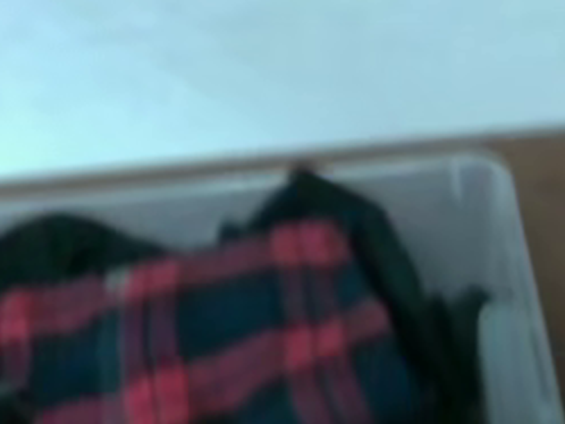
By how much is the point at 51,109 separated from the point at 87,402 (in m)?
0.411

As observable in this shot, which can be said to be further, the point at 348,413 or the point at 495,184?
the point at 495,184

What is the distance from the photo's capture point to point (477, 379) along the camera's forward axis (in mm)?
394

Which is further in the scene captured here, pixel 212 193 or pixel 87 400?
pixel 212 193

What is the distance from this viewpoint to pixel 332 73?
2.121ft

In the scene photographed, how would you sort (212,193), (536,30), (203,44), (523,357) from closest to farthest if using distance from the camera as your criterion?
(523,357), (212,193), (536,30), (203,44)

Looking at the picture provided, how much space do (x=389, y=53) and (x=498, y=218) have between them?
0.248m

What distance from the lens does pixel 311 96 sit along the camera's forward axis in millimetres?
666

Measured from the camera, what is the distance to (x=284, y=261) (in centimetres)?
39.8

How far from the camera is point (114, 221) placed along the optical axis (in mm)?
497

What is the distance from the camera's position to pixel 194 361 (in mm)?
362

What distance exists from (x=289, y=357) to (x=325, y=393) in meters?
0.027

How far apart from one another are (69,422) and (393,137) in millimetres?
416

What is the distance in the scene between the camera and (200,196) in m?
0.480

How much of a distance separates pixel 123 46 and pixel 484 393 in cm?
43.3

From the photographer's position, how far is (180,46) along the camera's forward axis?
25.54 inches

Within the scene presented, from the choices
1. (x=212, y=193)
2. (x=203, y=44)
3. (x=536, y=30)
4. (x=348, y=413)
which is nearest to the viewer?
(x=348, y=413)

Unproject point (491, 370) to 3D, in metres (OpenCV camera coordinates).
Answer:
(0.107, 0.081, 0.368)

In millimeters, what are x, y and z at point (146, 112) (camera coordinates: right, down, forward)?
(-122, -92, 701)

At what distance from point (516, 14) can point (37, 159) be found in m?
0.474

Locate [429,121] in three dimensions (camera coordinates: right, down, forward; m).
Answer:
(0.137, -0.084, 0.667)

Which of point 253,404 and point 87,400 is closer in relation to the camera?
point 253,404

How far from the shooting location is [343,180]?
458mm
